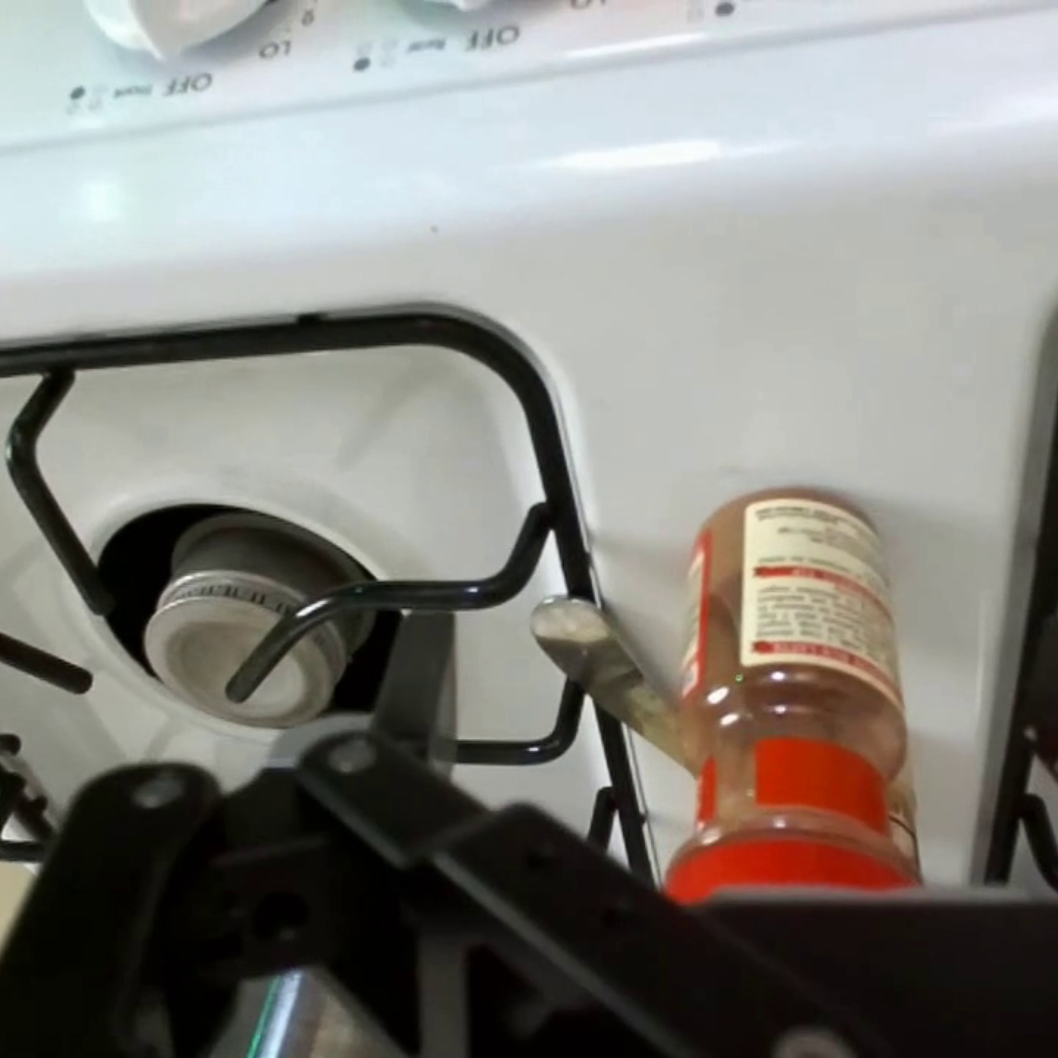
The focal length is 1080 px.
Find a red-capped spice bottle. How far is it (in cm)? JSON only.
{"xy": [794, 725], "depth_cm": 19.3}
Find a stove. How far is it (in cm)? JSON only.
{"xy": [434, 281], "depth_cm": 21.9}
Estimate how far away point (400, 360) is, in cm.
24.8
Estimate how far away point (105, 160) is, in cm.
23.5
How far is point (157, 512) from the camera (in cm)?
31.4
